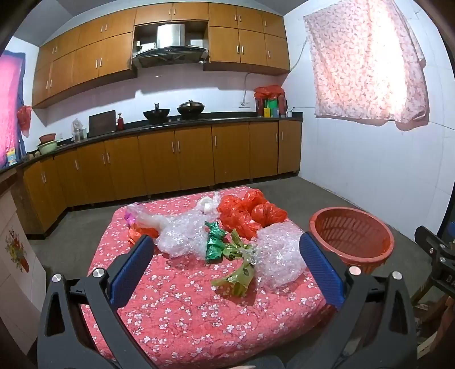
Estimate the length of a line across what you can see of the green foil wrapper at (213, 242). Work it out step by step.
Physical size ≈ 3.8 cm
Endpoints: (206, 242), (224, 242)
Size in pixels = 224 − 206 = 18 px
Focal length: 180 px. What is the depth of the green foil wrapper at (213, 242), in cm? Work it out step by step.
Distance = focal length × physical size / size in pixels = 180 × 3.8 / 18 = 38.0 cm
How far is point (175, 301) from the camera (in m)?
0.240
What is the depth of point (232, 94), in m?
2.158
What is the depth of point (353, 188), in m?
1.399
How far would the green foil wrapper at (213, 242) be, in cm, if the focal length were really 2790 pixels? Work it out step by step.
Distance = focal length × physical size / size in pixels = 2790 × 3.8 / 18 = 589.0 cm
